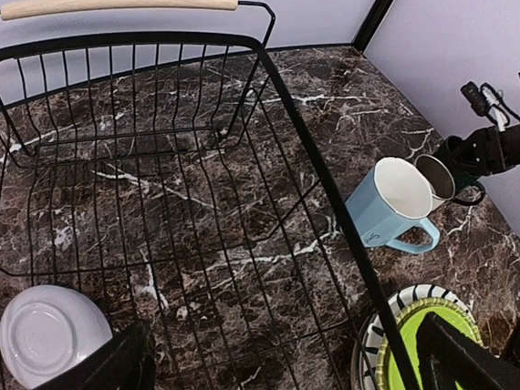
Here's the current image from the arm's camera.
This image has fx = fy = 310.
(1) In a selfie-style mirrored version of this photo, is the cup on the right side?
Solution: No
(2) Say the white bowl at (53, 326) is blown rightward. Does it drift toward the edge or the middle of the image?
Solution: The middle
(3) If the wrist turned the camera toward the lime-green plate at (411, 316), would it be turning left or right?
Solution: Right
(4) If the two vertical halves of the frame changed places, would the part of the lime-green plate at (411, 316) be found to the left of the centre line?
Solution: Yes
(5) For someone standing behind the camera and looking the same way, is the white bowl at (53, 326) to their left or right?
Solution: Left
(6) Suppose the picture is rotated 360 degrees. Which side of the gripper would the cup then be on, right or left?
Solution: Right
